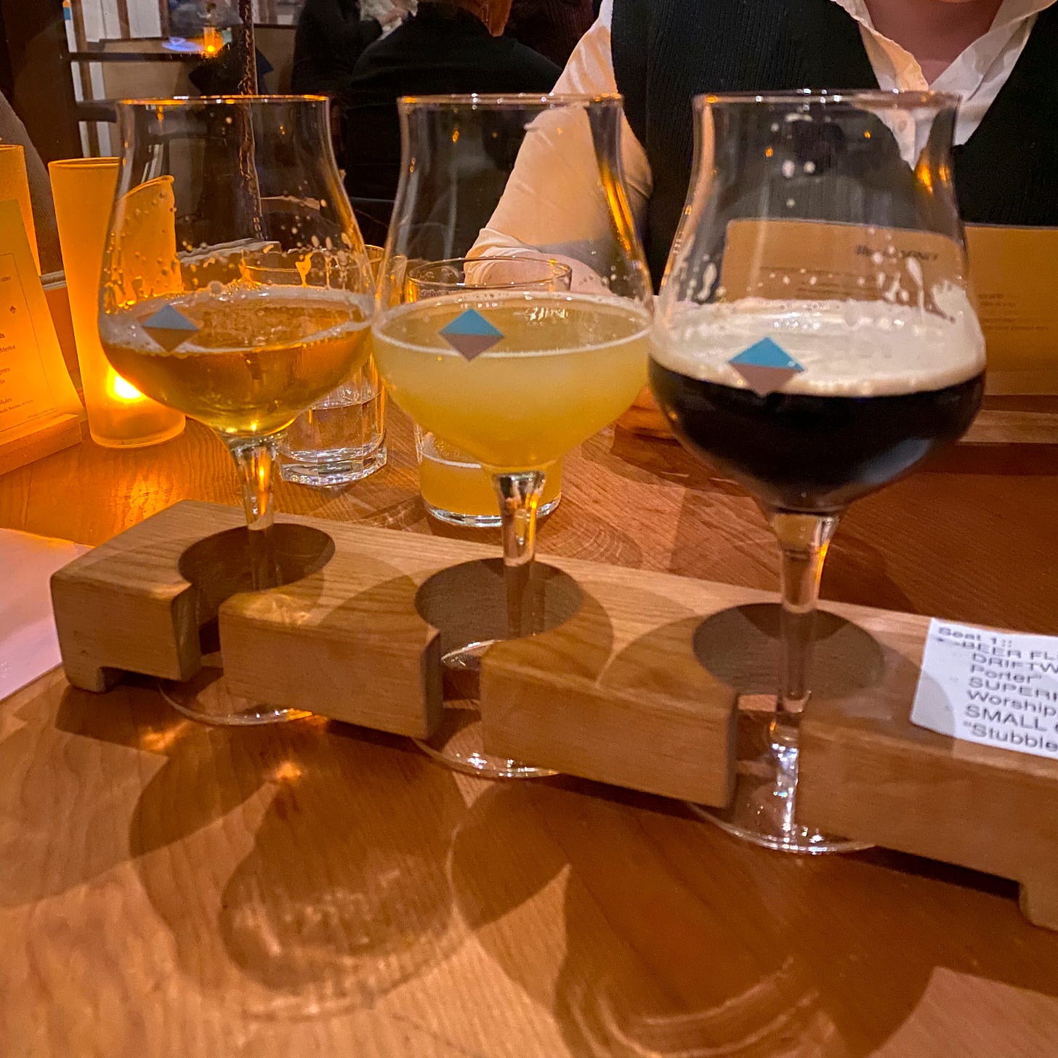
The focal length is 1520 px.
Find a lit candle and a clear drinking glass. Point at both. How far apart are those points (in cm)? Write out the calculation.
Lit candle: pixel (83, 291), depth ≈ 57.2 cm
Clear drinking glass: pixel (814, 346), depth ≈ 34.6 cm
Offset across the image ≈ 23.7 cm
Depth offset = 57.2 − 34.6 = 22.6 cm
Distance = √(offset across the image² + depth offset²) = √(23.7² + 22.6²) = 32.7 cm
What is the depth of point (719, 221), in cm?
35.2
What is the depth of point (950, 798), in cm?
33.9
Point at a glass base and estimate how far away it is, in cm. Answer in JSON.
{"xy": [774, 807], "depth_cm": 37.1}
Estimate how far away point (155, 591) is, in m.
0.409
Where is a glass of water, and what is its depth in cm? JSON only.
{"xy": [341, 429], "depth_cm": 56.7}
